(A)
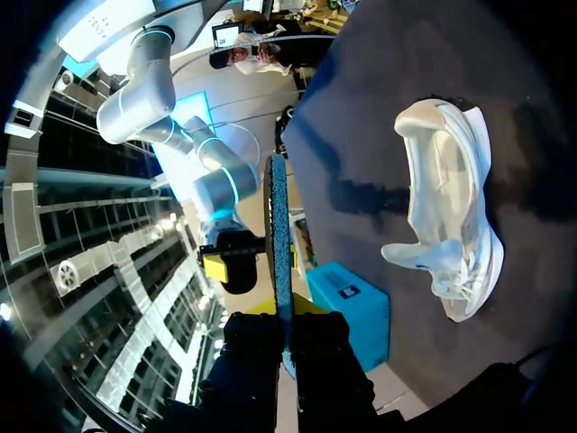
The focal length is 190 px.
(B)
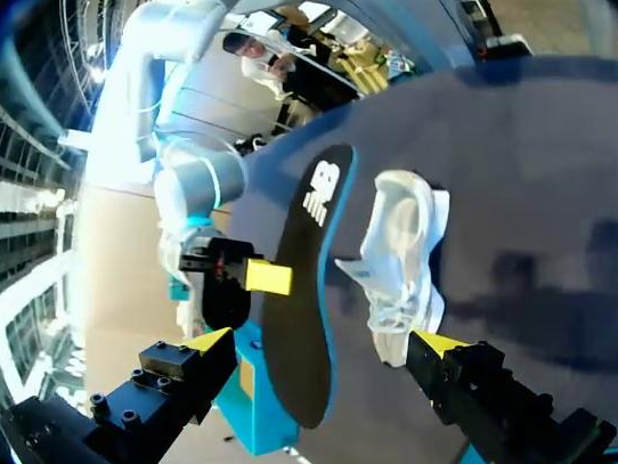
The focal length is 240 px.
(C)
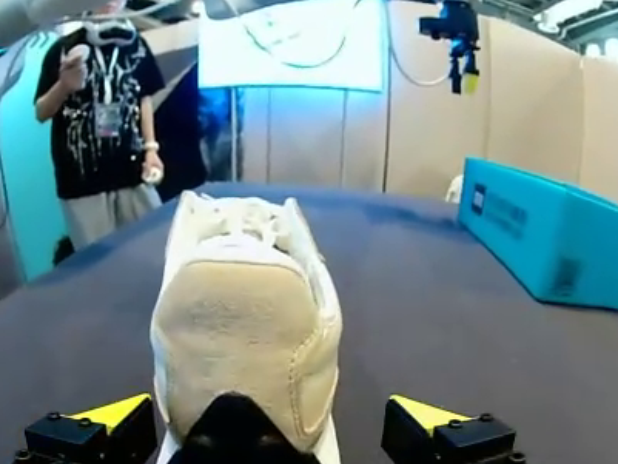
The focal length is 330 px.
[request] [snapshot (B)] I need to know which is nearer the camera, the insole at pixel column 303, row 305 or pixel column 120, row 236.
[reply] insole at pixel column 303, row 305
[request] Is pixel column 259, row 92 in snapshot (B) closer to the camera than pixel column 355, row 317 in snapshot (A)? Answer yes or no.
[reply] no
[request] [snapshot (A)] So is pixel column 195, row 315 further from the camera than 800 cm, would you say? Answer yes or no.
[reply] no
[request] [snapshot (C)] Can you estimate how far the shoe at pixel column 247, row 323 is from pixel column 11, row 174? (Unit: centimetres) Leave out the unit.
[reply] 241.7
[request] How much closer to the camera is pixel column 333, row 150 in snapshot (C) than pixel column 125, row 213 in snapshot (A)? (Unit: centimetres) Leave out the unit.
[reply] 195.9
